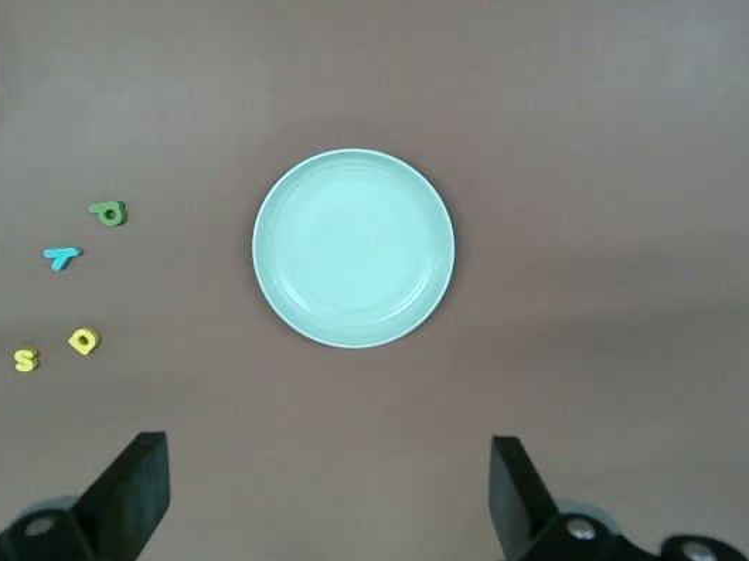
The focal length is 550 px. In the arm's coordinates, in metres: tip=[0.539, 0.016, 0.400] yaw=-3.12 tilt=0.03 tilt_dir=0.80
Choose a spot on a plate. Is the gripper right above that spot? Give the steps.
Plate: pixel (353, 231)
Spot straight below the gripper: (365, 252)
Gap right in the image ~ -0.013 m
Gap up in the image ~ 0.021 m
Image right, in the arm's axes = (cos(yaw), sin(yaw)) = (cos(-3.12), sin(-3.12)) = (-1.000, -0.022)
Image up, in the arm's axes = (-sin(yaw), cos(yaw)) = (0.022, -1.000)
Move = gap right * image right + gap up * image up = -0.013 * (-1.000, -0.022) + 0.021 * (0.022, -1.000) = (0.013, -0.021) m
New position = tip + move = (0.539, 0.016) + (0.013, -0.021) = (0.552, -0.005) m
Distance to move = sqrt(0.013**2 + (-0.021)**2) = 0.025 m
Lined up (within 0.02 m)? 0.025 >= 0.02, so no
